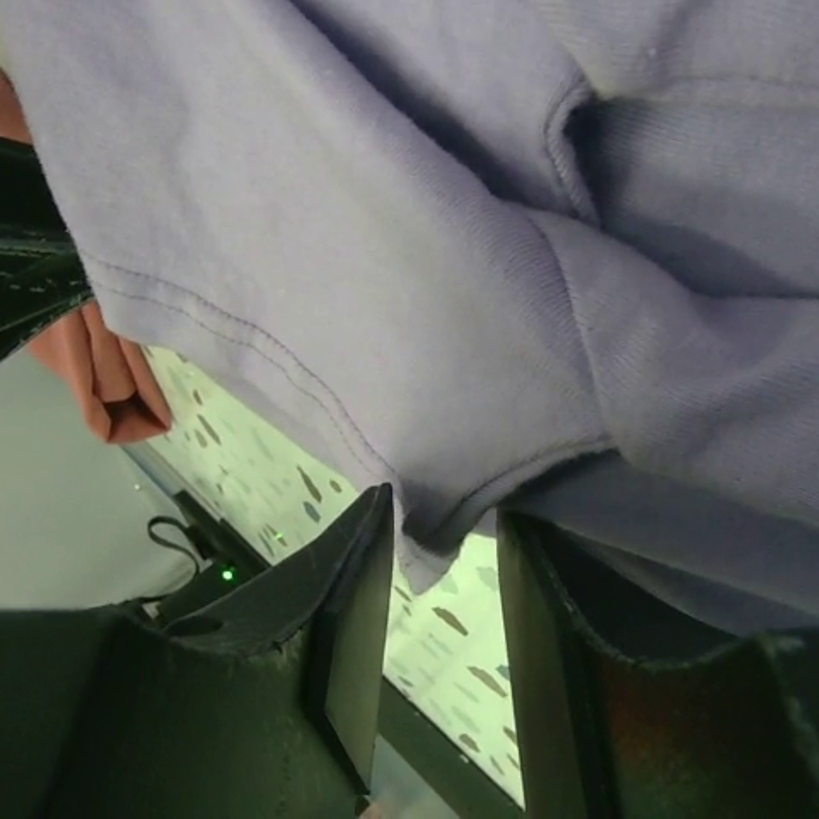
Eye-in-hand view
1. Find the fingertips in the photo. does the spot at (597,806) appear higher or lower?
lower
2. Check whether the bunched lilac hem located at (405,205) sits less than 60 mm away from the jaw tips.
no
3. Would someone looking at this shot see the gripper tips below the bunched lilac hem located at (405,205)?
yes
